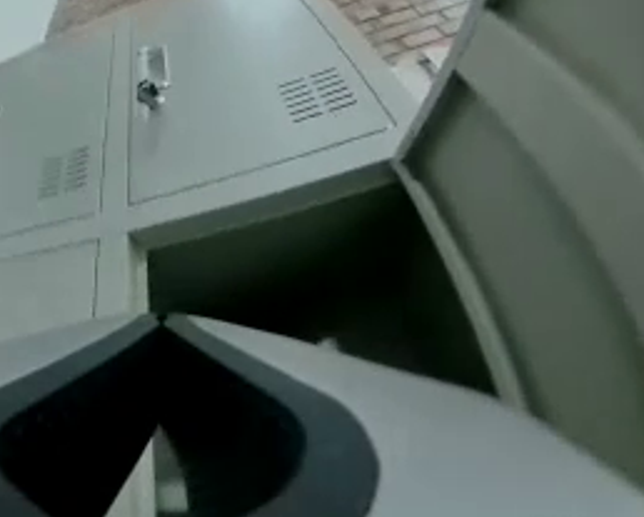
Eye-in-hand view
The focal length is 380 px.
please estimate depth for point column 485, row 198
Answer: 25.6 cm.
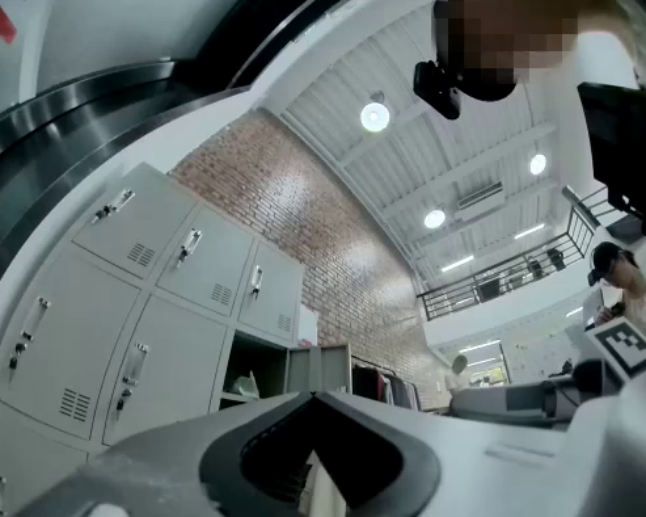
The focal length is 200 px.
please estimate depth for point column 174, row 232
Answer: 57.5 cm.
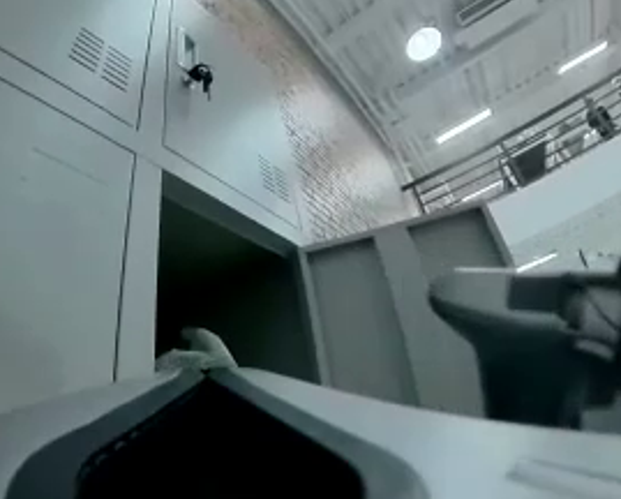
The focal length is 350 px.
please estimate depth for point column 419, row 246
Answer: 45.8 cm.
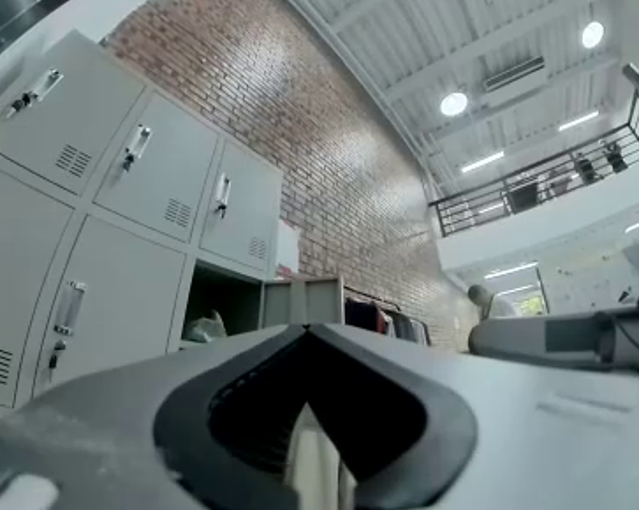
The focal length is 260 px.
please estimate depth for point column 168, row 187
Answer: 61.7 cm.
